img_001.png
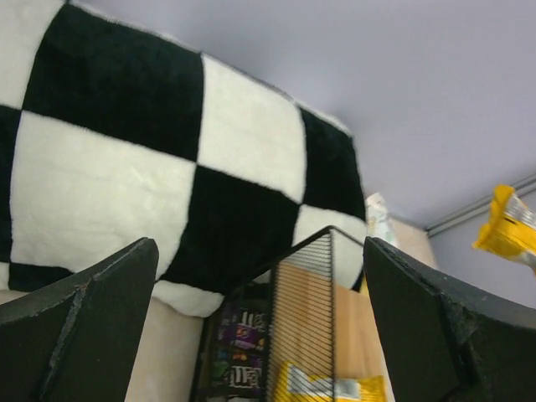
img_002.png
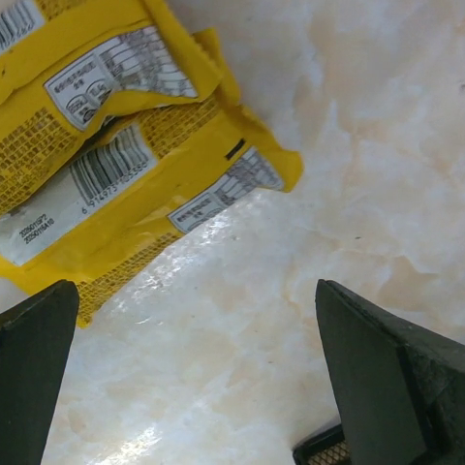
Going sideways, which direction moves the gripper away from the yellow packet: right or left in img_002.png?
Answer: Right.
